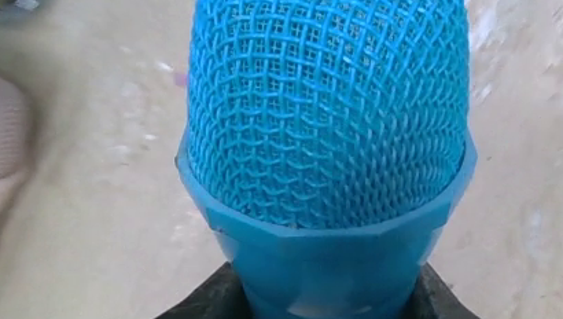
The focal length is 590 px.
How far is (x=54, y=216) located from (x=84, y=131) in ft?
0.138

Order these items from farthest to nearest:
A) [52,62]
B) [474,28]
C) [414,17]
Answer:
1. [52,62]
2. [474,28]
3. [414,17]

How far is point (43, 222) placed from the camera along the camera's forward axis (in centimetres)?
27.4

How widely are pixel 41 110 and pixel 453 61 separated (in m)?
0.215

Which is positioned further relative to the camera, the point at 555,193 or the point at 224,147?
the point at 555,193

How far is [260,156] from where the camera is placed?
8.2cm

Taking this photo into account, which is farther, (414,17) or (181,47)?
(181,47)

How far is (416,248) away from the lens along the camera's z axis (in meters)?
0.094

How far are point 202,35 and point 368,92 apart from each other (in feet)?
0.080

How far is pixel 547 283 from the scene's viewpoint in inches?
10.25

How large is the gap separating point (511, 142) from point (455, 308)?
163 millimetres

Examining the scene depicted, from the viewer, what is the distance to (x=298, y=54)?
76 millimetres

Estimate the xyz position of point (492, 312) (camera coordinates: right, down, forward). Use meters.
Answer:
(0.100, 0.072, 0.267)

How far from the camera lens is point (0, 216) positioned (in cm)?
27.5

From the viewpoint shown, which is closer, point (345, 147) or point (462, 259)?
point (345, 147)

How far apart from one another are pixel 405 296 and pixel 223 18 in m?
0.061

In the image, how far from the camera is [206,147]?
0.285 ft

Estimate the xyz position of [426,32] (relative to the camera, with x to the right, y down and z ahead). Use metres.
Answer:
(0.020, -0.017, 0.079)

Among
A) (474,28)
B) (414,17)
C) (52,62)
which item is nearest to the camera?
(414,17)

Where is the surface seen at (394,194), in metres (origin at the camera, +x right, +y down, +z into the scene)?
(0.017, 0.005, 0.085)

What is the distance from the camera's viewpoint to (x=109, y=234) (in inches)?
10.74

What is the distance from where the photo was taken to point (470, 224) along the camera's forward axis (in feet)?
0.839

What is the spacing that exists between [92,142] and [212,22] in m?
0.193
